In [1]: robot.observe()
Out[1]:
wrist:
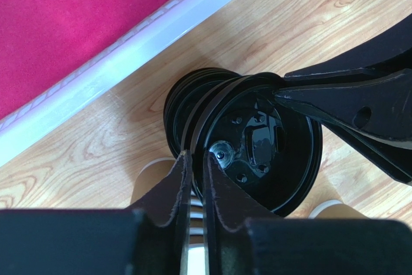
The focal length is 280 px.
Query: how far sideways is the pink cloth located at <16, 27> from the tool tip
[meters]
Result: Left by 0.102 m.
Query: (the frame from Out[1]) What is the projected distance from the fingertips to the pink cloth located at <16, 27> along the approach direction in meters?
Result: Approx. 0.058 m.
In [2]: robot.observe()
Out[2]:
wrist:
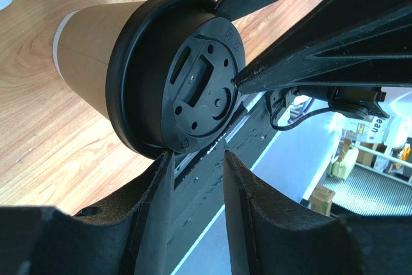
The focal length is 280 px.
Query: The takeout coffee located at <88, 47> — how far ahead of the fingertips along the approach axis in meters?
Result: Approx. 0.039 m.
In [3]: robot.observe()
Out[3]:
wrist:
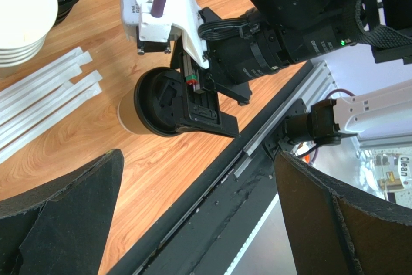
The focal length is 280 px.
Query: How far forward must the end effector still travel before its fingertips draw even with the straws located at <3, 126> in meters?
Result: Approx. 0.118 m.
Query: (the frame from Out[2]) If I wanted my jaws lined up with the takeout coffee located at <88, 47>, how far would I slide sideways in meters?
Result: Left by 0.056 m.
